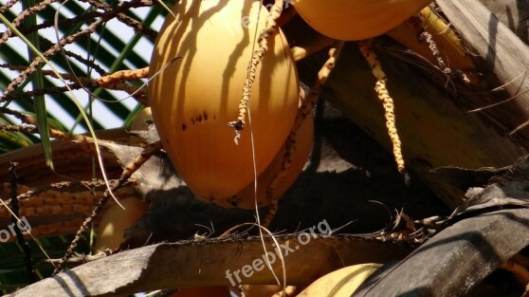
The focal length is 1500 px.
how far away is the coconut stem at 298,122 from the camera in this shot
5.7 feet
What is the distance between the camera and the yellow coconut at 216,92?
5.3 feet
Range to the coconut flower spike at 258,58?
5.2 feet
Depth to pixel 183,133, please.
5.4 feet
is the camera less than 4.4 feet away from pixel 491,6
nope
